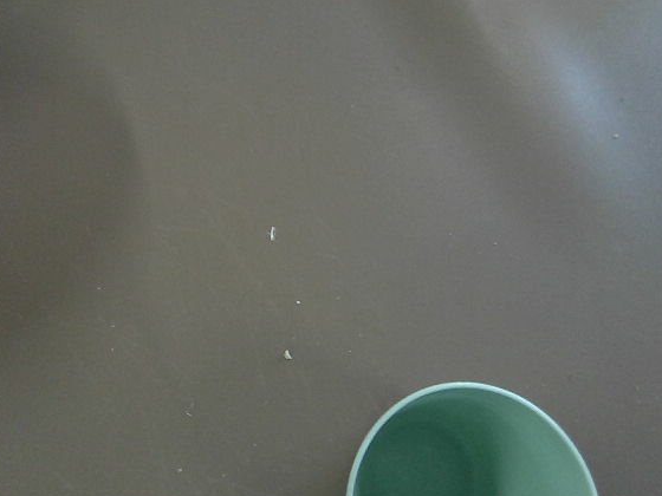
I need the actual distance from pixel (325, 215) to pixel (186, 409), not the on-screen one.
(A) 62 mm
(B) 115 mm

B

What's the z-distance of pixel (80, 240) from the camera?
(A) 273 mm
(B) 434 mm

A

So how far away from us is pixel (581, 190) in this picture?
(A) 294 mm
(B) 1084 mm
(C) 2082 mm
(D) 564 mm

A

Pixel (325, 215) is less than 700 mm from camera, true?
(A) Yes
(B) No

A

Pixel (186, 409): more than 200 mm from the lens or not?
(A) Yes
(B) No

A

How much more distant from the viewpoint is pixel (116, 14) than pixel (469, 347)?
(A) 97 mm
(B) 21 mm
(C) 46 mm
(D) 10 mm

C

